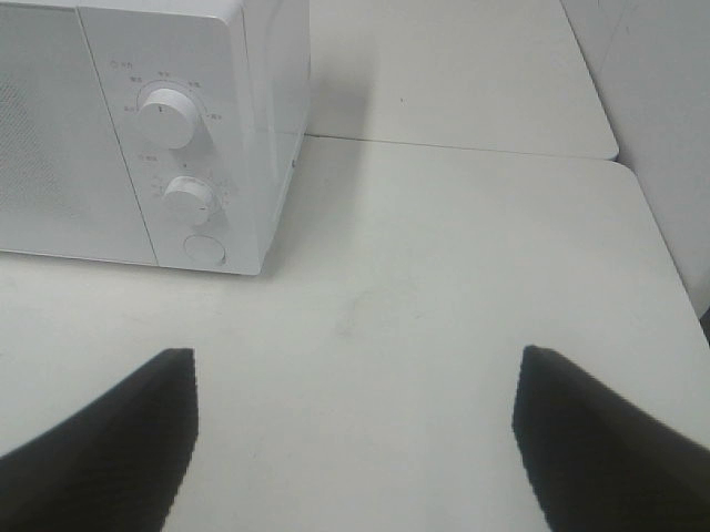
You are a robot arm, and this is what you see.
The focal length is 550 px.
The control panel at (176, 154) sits 395 millimeters from the camera.
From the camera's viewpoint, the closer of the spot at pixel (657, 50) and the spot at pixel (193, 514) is the spot at pixel (193, 514).
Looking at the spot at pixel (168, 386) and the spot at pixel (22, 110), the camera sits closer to the spot at pixel (168, 386).
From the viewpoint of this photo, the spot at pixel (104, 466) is 79 millimeters away.
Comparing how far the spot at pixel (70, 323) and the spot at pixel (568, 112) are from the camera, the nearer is the spot at pixel (70, 323).
